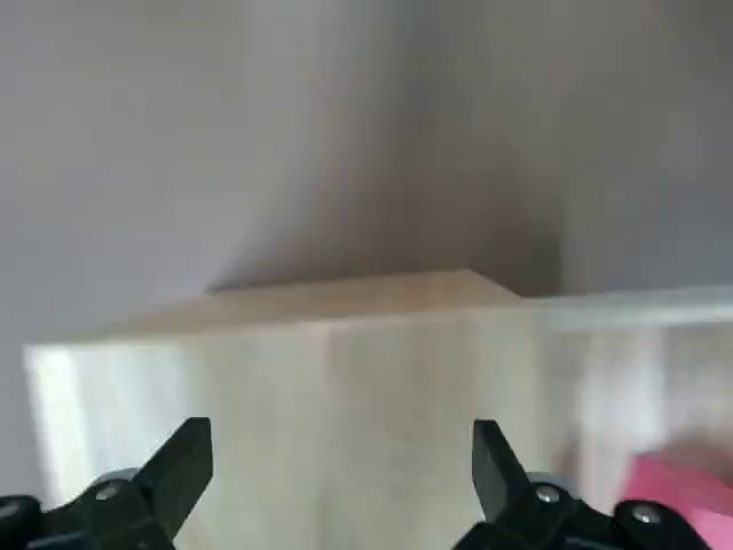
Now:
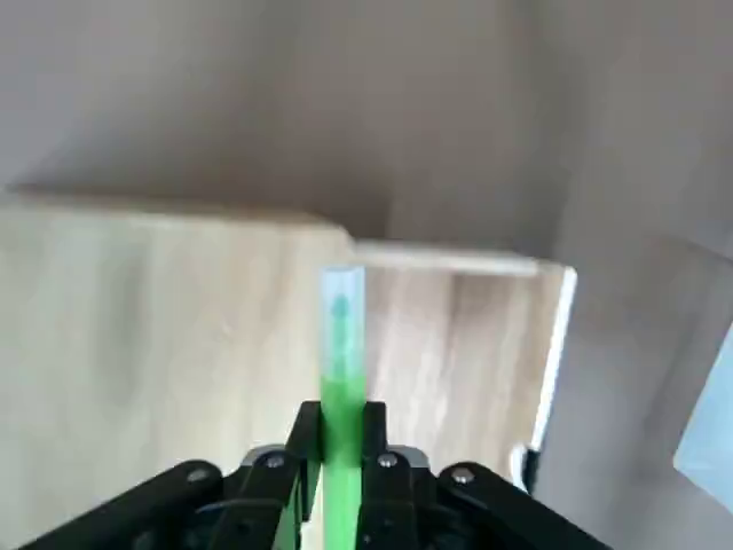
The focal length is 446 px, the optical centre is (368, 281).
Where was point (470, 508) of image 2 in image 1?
on the gripper
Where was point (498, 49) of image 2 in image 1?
[683, 59]
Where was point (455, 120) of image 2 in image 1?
[639, 152]
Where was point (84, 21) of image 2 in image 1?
[266, 153]
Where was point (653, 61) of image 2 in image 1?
out of view
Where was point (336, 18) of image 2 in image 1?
[486, 83]
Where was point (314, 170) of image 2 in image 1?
[486, 238]
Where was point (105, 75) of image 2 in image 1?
[287, 193]
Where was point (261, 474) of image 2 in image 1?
on the gripper
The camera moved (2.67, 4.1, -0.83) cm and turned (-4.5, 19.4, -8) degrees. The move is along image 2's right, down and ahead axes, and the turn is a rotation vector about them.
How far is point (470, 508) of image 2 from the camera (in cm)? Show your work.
Same point in image 1: it moves with the camera, so can't triangulate
Depth by eye ≈ 9.5 cm
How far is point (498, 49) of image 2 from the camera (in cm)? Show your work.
Same point in image 1: (683, 59)
Lens distortion: small
With the camera's turn undone = (683, 59) rotated by (4.5, -19.4, 8) degrees = (526, 86)
Shift in y = 86 - 49 = 37 px
Pixels from centre = 86 - 281 = -195 px
Depth = (focal length × move down - pixels from centre × move ahead) / shift = (446 × 4.1 - (-195) × (-0.83)) / 37 = (1828.6 - 161.85) / 37 = 1666.75 / 37 = 45.0 cm
